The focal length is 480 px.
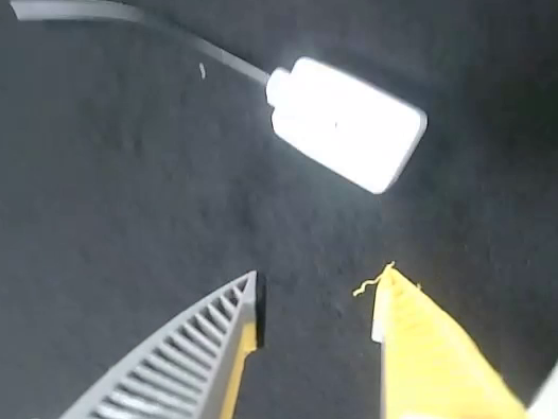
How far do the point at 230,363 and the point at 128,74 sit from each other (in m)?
0.155

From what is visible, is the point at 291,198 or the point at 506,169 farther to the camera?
the point at 291,198

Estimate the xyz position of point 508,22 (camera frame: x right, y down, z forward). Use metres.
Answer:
(0.076, -0.061, 0.159)

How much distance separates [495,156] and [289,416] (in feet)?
0.487

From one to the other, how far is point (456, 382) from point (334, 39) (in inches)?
5.19

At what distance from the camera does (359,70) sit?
0.588 feet

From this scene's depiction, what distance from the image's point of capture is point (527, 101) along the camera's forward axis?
0.162 m

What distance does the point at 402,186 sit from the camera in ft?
0.602

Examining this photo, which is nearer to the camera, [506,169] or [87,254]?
[506,169]

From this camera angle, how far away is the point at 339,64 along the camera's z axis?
0.594 ft

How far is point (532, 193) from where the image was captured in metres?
0.168

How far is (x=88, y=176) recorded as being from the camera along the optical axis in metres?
0.235

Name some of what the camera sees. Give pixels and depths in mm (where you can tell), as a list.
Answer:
- grey cord (117, 16)
- white block (344, 123): 178 mm

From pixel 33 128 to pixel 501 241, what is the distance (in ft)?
0.714

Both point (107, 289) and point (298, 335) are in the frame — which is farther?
point (107, 289)

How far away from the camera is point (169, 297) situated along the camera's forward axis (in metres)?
0.236

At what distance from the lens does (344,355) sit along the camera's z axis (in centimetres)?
21.0

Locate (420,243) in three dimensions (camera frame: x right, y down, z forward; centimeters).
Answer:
(5.5, 1.3, 18.6)
